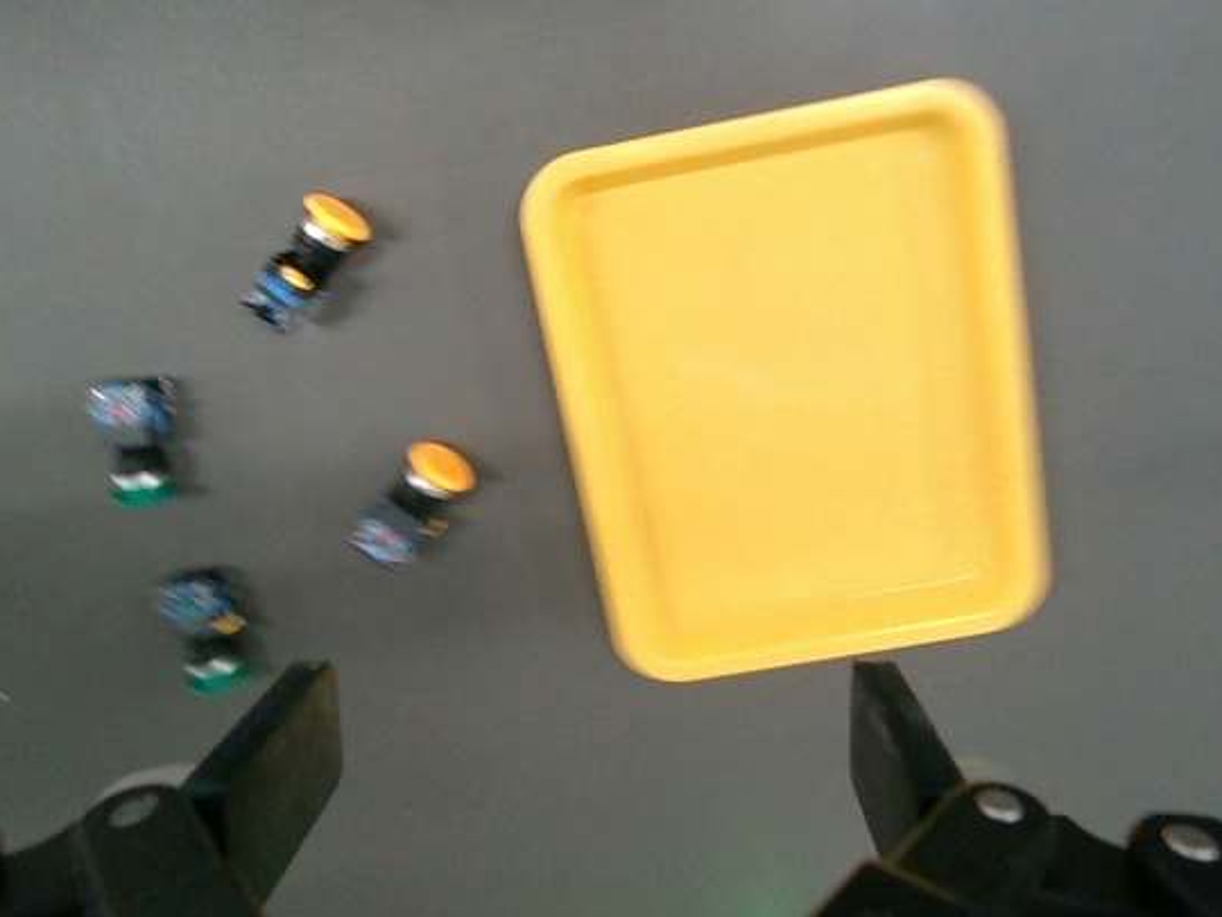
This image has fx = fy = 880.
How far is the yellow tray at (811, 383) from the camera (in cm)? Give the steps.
Physical span: about 27.8 cm
Edge pixels: (566, 435), (1027, 343)
Span in the image = sqrt((1027 - 566)^2 + (435 - 343)^2) = 470 px
Depth = focal length * physical span / span in the image = 880 * 27.8 / 470 = 52.1 cm
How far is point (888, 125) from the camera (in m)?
0.494
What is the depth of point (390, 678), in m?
0.604
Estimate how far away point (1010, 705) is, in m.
0.592
